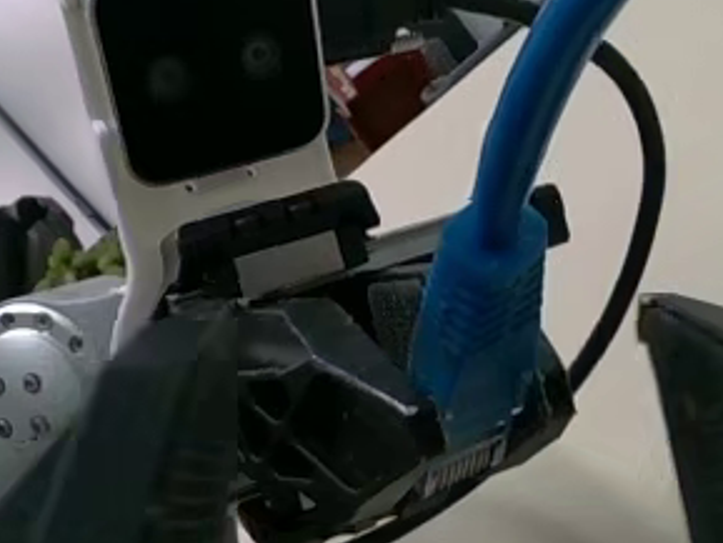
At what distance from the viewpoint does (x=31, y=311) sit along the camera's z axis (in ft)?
0.940

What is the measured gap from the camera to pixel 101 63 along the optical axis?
0.592 ft

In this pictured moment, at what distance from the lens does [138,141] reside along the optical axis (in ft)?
0.619

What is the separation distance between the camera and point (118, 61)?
0.594 feet

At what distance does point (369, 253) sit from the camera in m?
0.188

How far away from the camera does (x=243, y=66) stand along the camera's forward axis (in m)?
0.191

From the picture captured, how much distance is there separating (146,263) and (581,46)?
14.4 centimetres

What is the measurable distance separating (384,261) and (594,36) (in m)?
0.117

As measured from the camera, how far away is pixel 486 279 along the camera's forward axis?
0.348ft

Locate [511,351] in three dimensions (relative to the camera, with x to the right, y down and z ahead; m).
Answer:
(0.017, 0.009, 0.116)

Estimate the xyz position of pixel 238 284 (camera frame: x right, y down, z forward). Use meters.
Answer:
(-0.022, 0.002, 0.179)

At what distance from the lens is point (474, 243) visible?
10.5 cm

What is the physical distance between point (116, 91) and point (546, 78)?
12.5cm

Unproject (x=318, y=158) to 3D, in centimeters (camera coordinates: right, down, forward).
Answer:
(-0.9, -2.4, 20.7)

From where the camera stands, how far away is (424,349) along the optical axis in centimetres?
11.9
